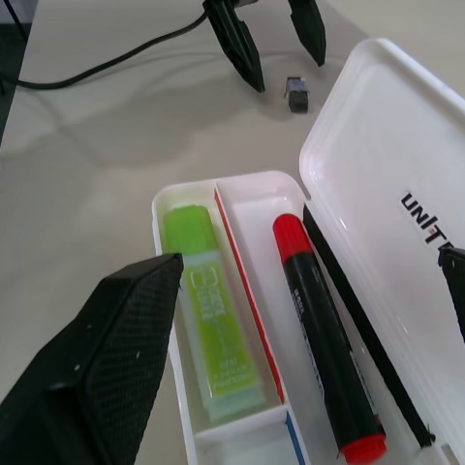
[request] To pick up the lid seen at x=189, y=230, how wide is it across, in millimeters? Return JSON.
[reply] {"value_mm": 26}
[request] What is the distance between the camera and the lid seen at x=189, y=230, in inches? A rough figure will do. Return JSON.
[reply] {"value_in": 8}
